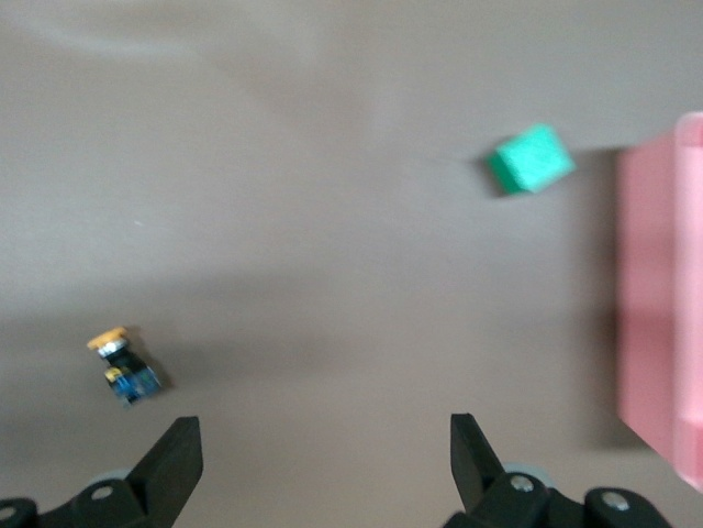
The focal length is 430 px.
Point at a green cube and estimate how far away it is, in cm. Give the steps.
Location: (531, 160)
Edges: (515, 137), (545, 186)
Size in pixels = √((545 - 515)² + (186 - 137)²) = 57 px
Physical size ≈ 5.5 cm
Depth = focal length × physical size / size in pixels = 430 × 5.5 / 57 = 41.5 cm
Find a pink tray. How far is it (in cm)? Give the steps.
Location: (660, 180)
Edges: (660, 136), (660, 453)
Size in pixels = 453 - 136 = 317 px
Physical size ≈ 29.2 cm
Depth = focal length × physical size / size in pixels = 430 × 29.2 / 317 = 39.6 cm
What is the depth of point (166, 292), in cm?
45.2
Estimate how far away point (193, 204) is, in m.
0.45
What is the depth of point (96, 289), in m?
0.45
